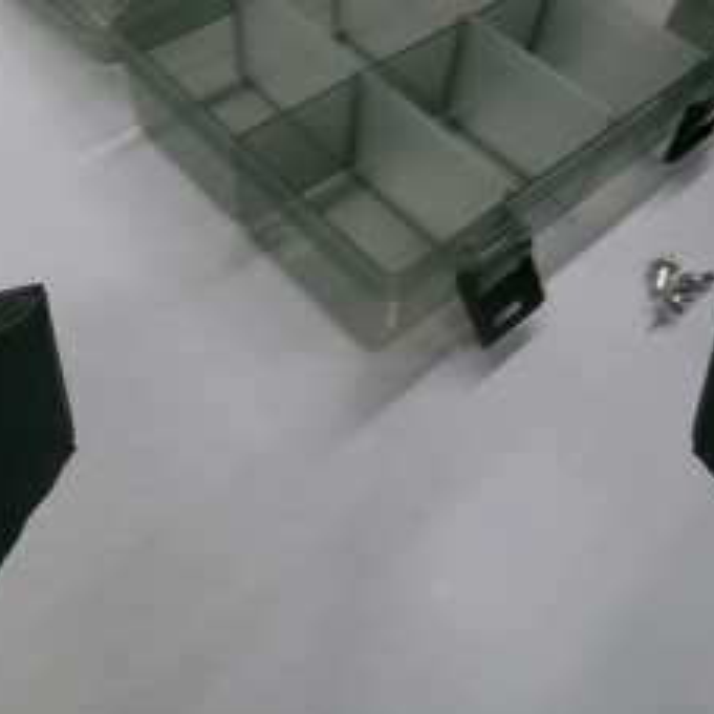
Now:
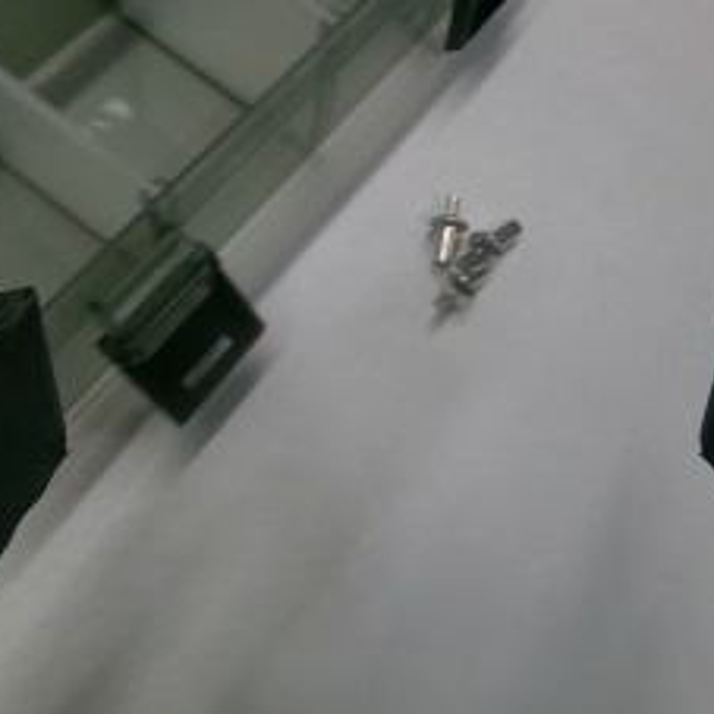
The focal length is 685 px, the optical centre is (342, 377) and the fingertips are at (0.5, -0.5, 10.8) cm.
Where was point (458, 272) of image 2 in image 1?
[670, 296]
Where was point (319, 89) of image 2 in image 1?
[587, 168]
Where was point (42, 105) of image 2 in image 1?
[447, 135]
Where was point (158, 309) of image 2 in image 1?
[495, 263]
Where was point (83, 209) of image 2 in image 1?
[421, 219]
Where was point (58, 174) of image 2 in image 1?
[422, 188]
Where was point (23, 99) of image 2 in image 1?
[436, 131]
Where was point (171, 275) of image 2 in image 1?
[506, 244]
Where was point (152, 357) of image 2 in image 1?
[485, 294]
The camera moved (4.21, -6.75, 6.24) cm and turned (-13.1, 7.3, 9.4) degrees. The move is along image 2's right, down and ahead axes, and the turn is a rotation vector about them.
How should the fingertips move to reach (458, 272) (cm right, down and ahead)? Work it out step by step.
In image 1: (670, 296)
Lens distortion: small
Without the rotation = (670, 296) rotated by (13.1, -7.3, -9.4) degrees = (555, 91)
Shift in y = 91 - 272 = -181 px
Pixels from centre = 91 - 377 = -286 px
Depth = (focal length · move down - pixels from centre · move ahead) / shift = (685 · (-6.75) - (-286) · 6.24) / (-181) = (-4623.75 - (-1784.64)) / (-181) = -2839.11 / (-181) = 15.7 cm
Right of the camera = (x - centre x) · depth / focal length = (458 - 342) · 15.7 / 685 = 2.7 cm
Down from the camera = (y - centre y) · depth / focal length = (272 - 377) · 15.7 / 685 = -2.4 cm
Offset = (right, down, depth) - fingertips = (2.7, -2.4, 15.7) - (0.5, -0.5, 10.8) = (2.2, -1.9, 4.9) cm
Between the fingers? no
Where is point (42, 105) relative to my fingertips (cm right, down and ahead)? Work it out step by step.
In image 1: (447, 135)
Lens distortion: small
Without the rotation = (447, 135) rotated by (13.1, -7.3, -9.4) degrees = (307, -66)
Shift in x = 307 - 42 = 265 px
Pixels from centre = 307 - 342 = -35 px
Depth = (focal length · move right - pixels from centre · move ahead) / shift = (685 · 4.21 - (-35) · 6.24) / 265 = (2883.85 - (-218.4)) / 265 = 3102.25 / 265 = 11.7 cm
Right of the camera = (x - centre x) · depth / focal length = (42 - 342) · 11.7 / 685 = -5.1 cm
Down from the camera = (y - centre y) · depth / focal length = (105 - 377) · 11.7 / 685 = -4.6 cm
Offset = (right, down, depth) - fingertips = (-5.1, -4.6, 11.7) - (0.5, -0.5, 10.8) = (-5.6, -4.1, 0.9) cm
Between the fingers? no
